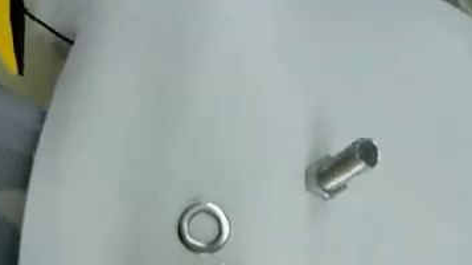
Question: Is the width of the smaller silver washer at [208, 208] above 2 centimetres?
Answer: yes

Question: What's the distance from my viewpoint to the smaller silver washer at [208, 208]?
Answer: 19.3 centimetres

